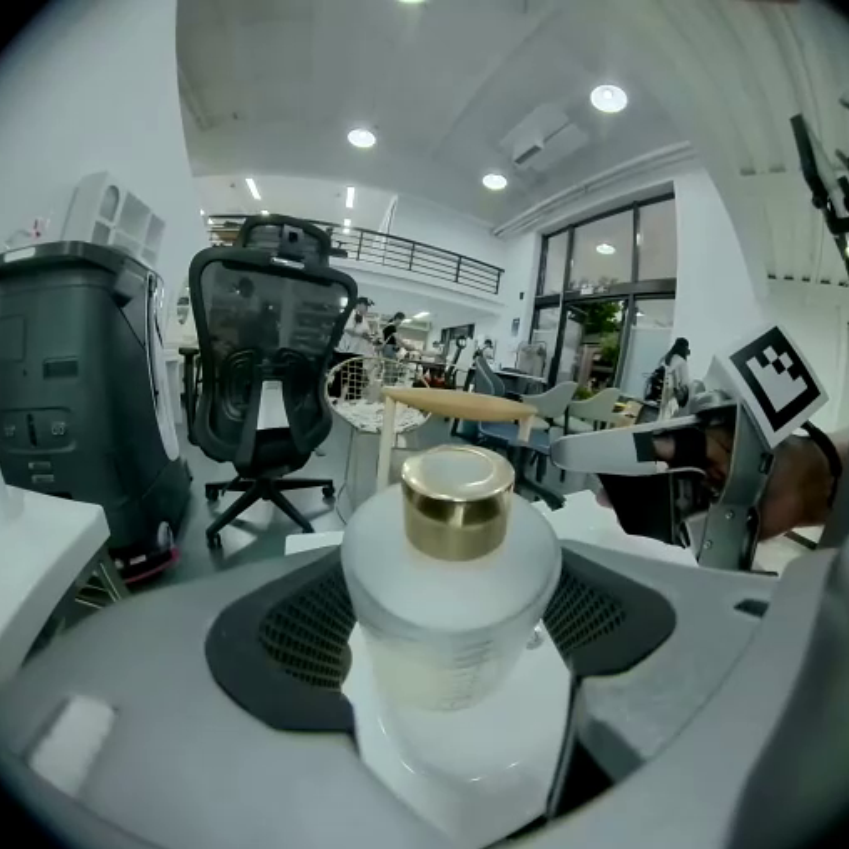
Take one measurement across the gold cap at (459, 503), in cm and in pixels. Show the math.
Physical size ≈ 2.5 cm
Edges: (405, 503), (510, 503)
Size in pixels = 510 − 405 = 105 px
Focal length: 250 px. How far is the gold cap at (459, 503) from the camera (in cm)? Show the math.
Depth = focal length × physical size ÷ size in pixels = 250 × 2.5 ÷ 105 = 6.0 cm
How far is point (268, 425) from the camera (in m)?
0.699
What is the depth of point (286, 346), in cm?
72.2
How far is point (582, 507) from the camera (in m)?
0.558
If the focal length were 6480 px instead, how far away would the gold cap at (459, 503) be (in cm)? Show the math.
Depth = focal length × physical size ÷ size in pixels = 6480 × 2.5 ÷ 105 = 154.3 cm
